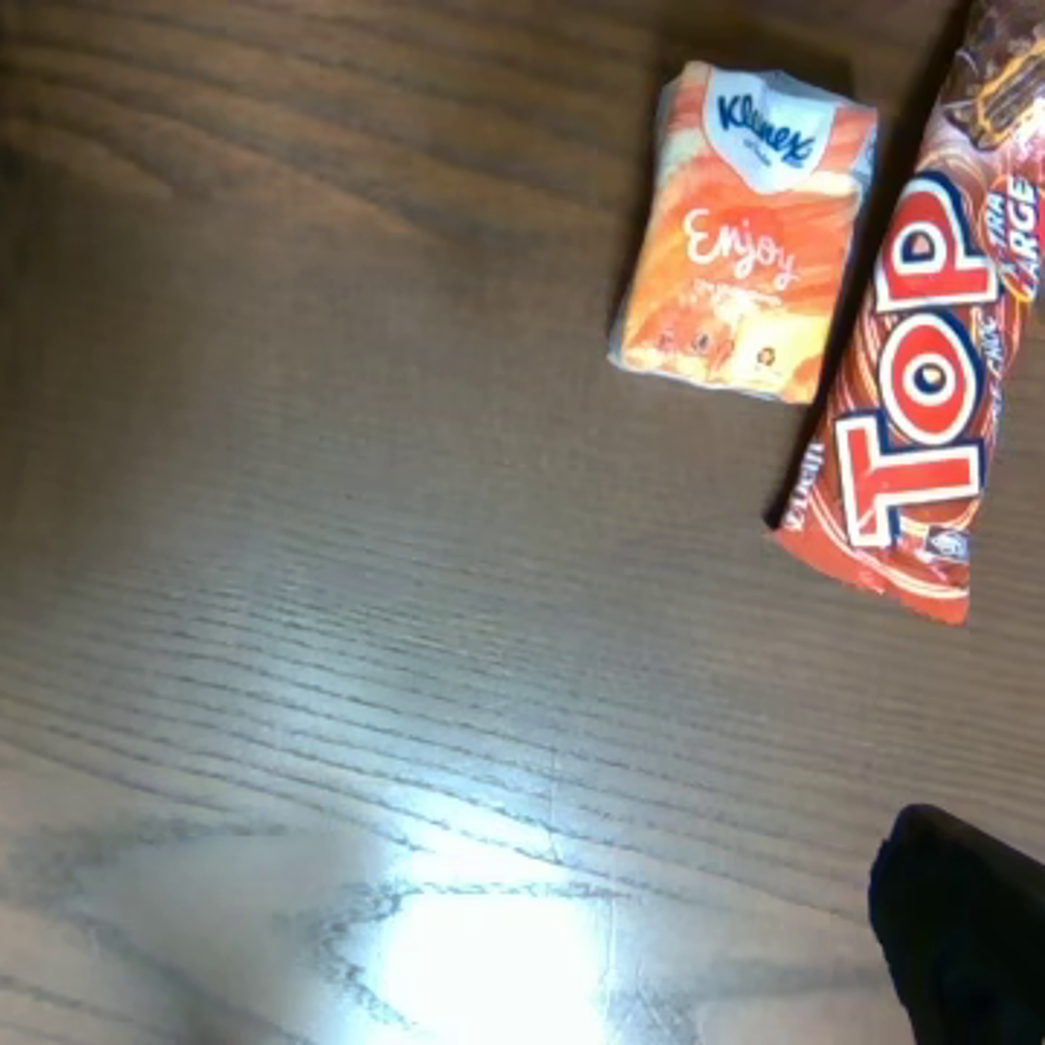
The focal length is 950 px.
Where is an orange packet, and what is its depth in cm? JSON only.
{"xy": [764, 140], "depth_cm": 22.3}
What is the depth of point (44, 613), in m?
0.289
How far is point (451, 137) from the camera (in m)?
0.260
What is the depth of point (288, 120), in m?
0.263
